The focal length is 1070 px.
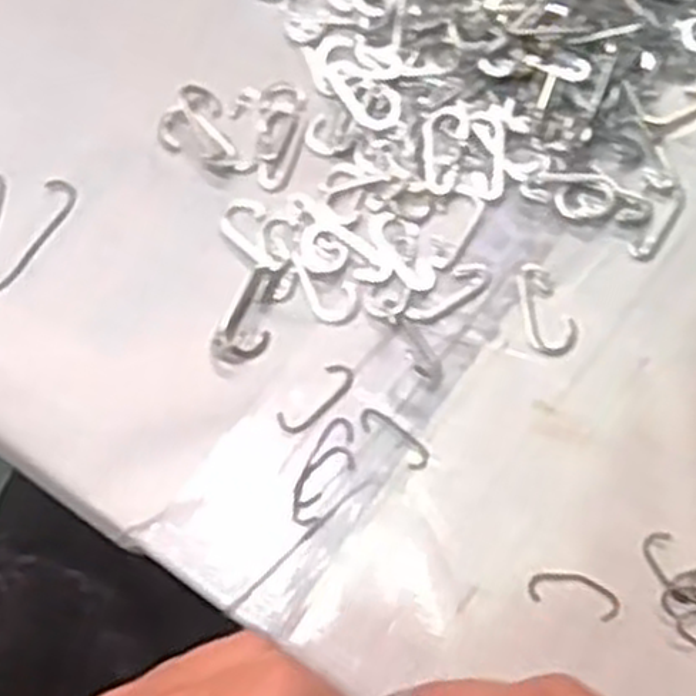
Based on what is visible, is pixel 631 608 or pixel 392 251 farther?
pixel 392 251

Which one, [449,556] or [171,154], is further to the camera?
[171,154]

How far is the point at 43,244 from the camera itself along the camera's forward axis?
42.8 cm

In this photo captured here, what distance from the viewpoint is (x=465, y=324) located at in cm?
41.5

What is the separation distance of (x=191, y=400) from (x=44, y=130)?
0.439ft

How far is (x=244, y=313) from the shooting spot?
415 mm

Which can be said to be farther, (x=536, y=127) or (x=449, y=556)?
(x=536, y=127)

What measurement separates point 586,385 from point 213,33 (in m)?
0.214

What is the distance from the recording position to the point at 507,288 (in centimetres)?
42.0

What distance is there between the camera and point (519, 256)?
16.68 inches

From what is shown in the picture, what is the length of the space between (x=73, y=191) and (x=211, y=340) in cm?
8.8

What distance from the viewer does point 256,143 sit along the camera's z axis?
43.9cm

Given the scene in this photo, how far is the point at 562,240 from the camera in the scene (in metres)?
0.427

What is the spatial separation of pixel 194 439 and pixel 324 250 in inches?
3.57

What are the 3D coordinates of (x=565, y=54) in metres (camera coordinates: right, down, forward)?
(0.087, -0.117, 0.434)

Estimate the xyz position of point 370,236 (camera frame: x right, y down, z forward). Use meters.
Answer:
(0.009, -0.044, 0.425)

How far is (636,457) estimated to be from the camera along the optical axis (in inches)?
15.72

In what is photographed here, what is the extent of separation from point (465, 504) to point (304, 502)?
6.0 centimetres

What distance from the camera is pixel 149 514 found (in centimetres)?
39.3

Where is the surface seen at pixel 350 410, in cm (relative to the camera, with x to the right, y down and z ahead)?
(0.1, 2.4, 40.2)

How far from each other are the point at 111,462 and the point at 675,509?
0.210m
